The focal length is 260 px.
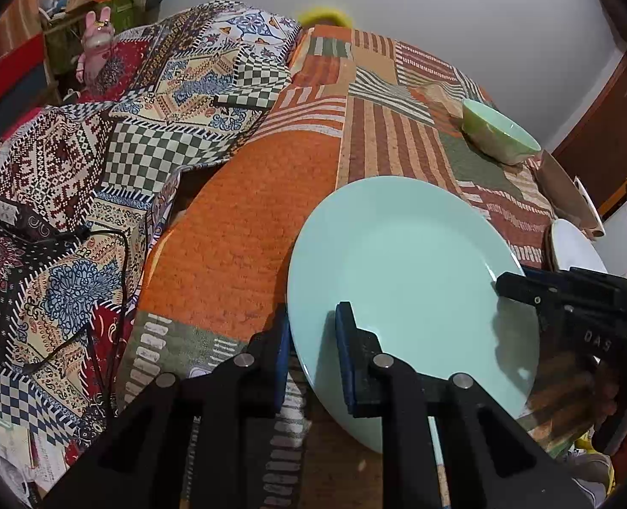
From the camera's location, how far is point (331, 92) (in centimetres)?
27.7

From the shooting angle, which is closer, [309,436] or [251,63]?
[309,436]

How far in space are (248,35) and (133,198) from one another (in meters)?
0.39

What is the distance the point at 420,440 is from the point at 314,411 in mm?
63

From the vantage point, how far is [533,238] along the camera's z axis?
20.3 cm

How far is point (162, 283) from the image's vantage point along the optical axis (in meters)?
0.12

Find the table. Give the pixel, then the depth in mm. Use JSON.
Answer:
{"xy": [393, 136], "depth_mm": 238}

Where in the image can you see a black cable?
[123, 281]

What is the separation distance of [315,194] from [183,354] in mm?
130

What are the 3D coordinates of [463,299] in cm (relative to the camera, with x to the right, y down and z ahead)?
(9.7, 3.0, 14.9)

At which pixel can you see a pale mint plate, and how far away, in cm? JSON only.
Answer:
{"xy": [404, 275], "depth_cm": 14.7}

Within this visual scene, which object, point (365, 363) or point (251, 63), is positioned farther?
point (251, 63)

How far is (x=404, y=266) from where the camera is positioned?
150 mm

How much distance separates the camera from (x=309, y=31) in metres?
0.49

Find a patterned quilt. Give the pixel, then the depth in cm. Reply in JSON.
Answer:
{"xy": [102, 173], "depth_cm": 27.4}

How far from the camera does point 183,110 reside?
0.31 meters

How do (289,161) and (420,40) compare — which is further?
(420,40)

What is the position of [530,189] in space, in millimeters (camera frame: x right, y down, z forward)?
(295, -85, 257)

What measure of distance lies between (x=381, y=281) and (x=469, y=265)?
0.254 feet

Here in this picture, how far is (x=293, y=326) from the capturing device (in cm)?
10.8

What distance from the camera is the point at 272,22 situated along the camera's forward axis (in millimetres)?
417
